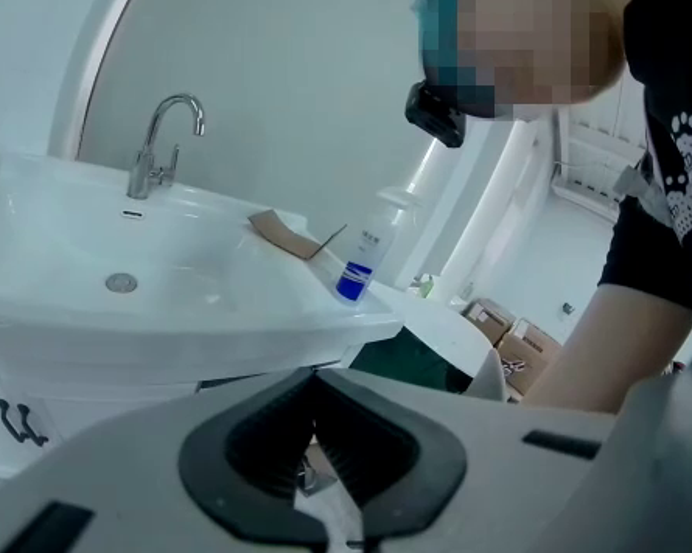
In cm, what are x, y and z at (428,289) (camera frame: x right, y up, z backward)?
(68.3, -11.4, -192.9)

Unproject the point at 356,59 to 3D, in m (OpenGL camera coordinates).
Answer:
(0.075, 0.874, -0.733)

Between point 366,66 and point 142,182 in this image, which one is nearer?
point 142,182

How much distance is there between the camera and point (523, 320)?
2.405 m

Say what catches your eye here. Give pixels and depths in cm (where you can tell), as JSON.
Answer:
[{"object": "faucet", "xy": [142, 174], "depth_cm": 37.8}, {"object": "white sink", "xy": [52, 283]}, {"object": "bottle", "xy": [359, 264], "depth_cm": 45.2}]

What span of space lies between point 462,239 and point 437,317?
48.33 inches

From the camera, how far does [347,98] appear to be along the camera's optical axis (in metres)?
0.817

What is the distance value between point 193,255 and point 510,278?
13.425 ft

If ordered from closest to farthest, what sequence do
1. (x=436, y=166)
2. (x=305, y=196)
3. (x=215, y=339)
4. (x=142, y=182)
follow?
(x=215, y=339), (x=142, y=182), (x=305, y=196), (x=436, y=166)

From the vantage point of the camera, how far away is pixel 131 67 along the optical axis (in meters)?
0.338

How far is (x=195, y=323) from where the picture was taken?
22.1 centimetres

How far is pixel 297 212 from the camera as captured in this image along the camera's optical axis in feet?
3.263

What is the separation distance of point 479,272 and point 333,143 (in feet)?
8.769

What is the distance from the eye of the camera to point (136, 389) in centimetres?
23.6

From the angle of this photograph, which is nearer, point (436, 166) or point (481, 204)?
point (436, 166)

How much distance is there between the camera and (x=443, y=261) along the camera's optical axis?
221.1cm

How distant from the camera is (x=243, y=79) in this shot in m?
0.560

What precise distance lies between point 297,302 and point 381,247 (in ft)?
0.606
